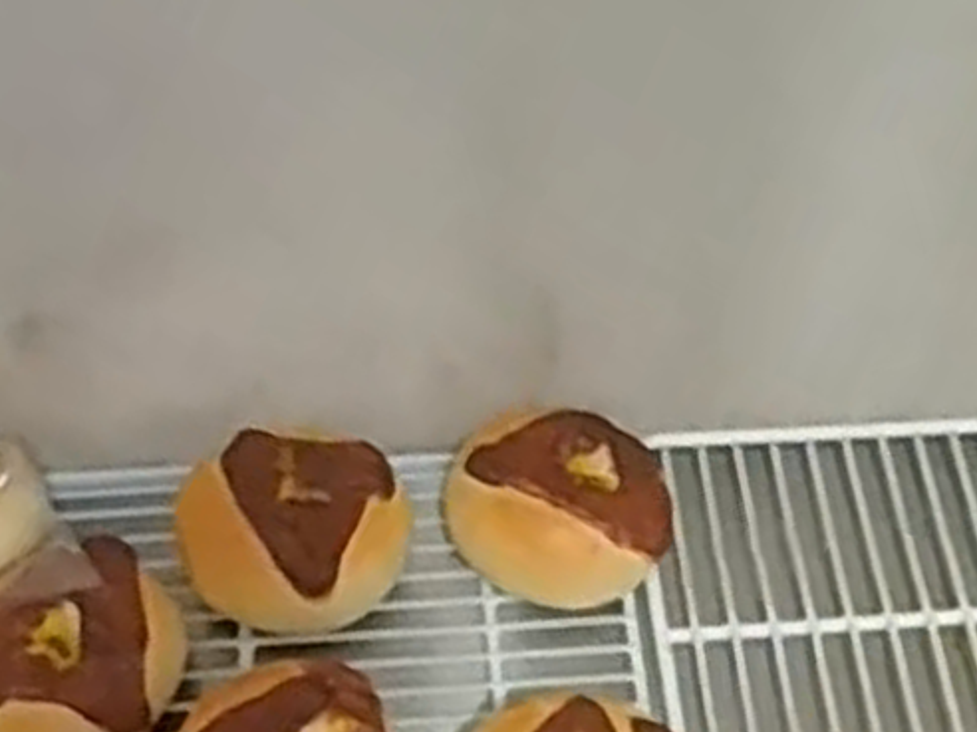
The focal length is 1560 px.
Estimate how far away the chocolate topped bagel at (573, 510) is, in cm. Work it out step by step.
Endpoints: (443, 510), (673, 511)
True span: about 11.7 cm
Span in pixels = sqrt((673 - 443)^2 + (511 - 510)^2) = 230 px
Depth = focal length * true span / span in pixels = 1560 * 11.7 / 230 = 79.4 cm
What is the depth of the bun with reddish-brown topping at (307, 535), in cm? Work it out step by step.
Endpoints: (173, 531), (411, 531)
True span: about 11.8 cm
Span in pixels = 411 - 173 = 238 px
Depth = focal length * true span / span in pixels = 1560 * 11.8 / 238 = 77.3 cm
